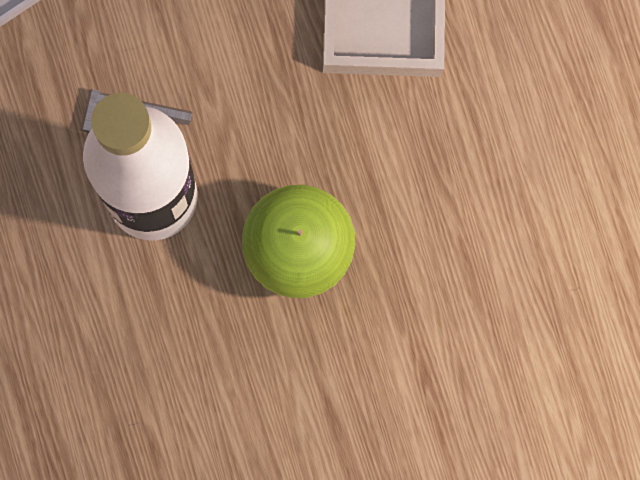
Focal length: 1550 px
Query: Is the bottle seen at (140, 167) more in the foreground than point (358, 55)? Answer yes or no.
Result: Yes
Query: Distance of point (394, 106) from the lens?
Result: That's 1044 mm.
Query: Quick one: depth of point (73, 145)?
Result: I'd say 1032 mm.
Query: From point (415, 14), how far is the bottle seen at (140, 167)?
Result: Somewhere around 282 mm.
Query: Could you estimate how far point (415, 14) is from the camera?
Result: Its depth is about 1050 mm.
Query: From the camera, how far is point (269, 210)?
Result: It's roughly 970 mm from the lens.
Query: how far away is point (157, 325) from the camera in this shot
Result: Maybe 1018 mm.
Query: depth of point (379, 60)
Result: About 1025 mm.
